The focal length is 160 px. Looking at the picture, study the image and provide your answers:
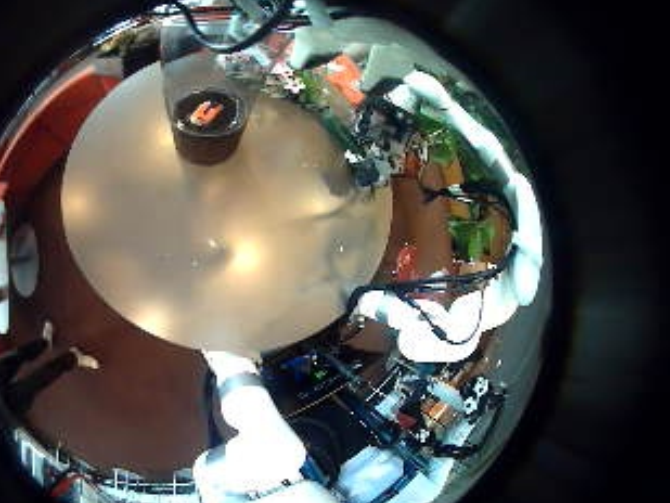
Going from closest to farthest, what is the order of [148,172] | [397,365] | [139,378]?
1. [148,172]
2. [139,378]
3. [397,365]

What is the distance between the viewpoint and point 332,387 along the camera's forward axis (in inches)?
13.48

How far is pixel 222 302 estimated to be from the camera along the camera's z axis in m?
0.229

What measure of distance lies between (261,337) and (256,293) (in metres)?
0.101

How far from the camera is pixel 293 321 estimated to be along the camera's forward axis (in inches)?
13.43

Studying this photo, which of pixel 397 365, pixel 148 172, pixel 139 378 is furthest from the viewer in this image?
pixel 397 365

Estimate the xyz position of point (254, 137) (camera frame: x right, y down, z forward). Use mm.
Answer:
(-134, -241, 274)

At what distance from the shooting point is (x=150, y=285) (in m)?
0.139

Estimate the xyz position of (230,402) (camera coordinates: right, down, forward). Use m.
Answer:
(-0.138, 0.238, 0.148)

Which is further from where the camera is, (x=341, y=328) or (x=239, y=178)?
(x=341, y=328)

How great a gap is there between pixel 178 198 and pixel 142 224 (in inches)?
3.03

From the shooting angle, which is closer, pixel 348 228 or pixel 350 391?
pixel 348 228

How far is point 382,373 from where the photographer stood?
2.752m

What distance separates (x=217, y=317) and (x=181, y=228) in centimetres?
17.6

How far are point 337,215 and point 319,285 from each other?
0.176m

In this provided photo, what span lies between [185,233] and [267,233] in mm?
151

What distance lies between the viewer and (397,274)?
1.520 metres

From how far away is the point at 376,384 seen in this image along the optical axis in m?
2.677

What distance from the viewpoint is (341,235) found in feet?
1.422

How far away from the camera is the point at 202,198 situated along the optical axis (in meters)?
0.208

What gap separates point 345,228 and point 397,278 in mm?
1245

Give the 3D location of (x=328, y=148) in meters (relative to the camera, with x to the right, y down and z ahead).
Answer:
(0.004, -0.268, 0.409)

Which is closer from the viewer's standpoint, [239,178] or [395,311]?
[239,178]
